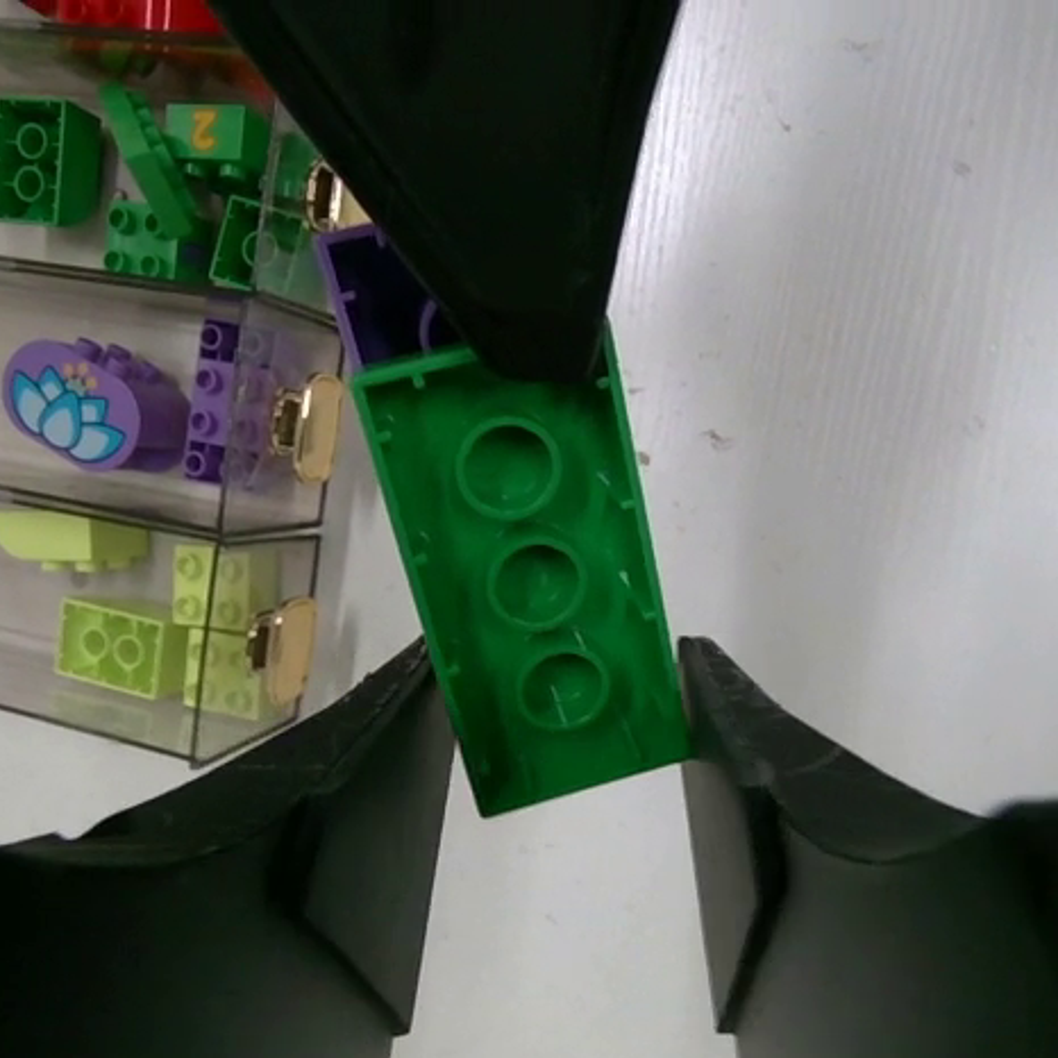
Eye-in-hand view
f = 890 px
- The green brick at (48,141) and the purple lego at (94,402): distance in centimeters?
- around 10.5 centimeters
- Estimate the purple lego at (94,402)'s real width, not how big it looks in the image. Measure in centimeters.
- around 4.8 centimeters
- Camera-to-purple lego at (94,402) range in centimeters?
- around 33.2 centimeters
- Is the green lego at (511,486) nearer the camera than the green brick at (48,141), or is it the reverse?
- the green lego
